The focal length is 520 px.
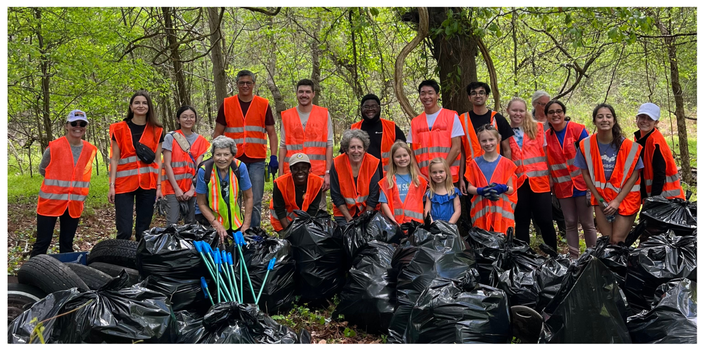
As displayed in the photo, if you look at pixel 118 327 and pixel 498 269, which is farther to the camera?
pixel 498 269

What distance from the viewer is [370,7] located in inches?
205

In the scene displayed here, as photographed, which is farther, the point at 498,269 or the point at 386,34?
the point at 386,34

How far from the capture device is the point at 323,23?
39.6ft

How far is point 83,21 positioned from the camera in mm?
7180

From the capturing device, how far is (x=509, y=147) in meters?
4.57

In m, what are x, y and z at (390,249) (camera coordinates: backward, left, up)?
(-3.48, -0.27, -0.50)

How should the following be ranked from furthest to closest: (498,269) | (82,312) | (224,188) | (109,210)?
(109,210)
(224,188)
(498,269)
(82,312)

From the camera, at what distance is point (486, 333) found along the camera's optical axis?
7.82 feet

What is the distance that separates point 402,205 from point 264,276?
1.32m

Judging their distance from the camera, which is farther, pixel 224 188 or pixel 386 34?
pixel 386 34

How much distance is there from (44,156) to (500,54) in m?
7.16

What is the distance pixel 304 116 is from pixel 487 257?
2294mm

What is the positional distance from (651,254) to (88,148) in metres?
4.33

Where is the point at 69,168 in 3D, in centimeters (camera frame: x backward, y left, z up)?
(-442, 240, 6)

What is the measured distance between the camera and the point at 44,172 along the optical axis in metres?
4.36

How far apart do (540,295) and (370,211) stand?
1.44 meters

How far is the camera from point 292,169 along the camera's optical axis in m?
4.30

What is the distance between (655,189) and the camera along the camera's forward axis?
13.4 feet

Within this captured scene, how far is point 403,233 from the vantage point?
386 cm

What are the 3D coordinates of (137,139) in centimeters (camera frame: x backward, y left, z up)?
(-459, 190, 32)

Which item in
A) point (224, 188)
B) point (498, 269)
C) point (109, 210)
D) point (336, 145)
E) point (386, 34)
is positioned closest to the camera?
point (498, 269)

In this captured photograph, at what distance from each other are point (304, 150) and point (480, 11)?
2.01 meters
